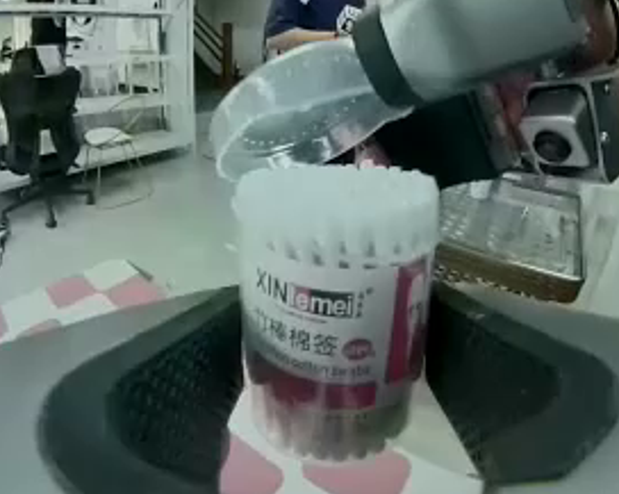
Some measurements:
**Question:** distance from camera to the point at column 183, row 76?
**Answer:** Around 312.7 cm.

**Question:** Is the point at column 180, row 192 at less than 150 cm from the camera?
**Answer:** Nope.

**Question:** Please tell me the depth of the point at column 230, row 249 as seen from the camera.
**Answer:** Around 211.9 cm.

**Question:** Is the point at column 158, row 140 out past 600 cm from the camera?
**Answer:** Nope.

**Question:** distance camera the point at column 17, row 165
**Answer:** Around 177.3 cm.

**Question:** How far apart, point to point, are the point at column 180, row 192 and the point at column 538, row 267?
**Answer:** Around 255.7 cm.

